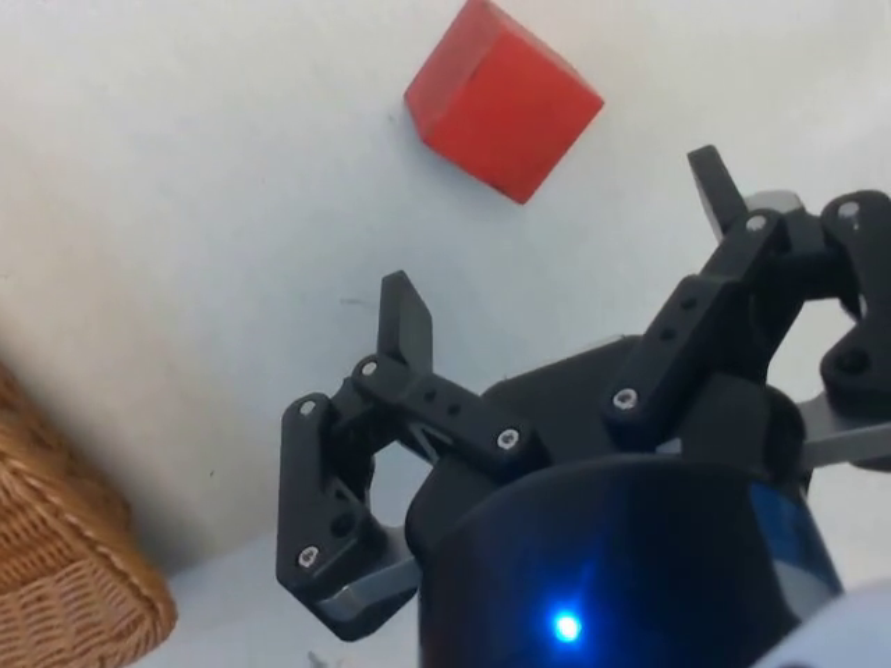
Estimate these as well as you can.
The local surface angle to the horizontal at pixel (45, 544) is 3 deg.
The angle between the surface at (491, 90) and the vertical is 87 deg.
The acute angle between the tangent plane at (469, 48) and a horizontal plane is 90 deg.
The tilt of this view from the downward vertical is 36 deg.
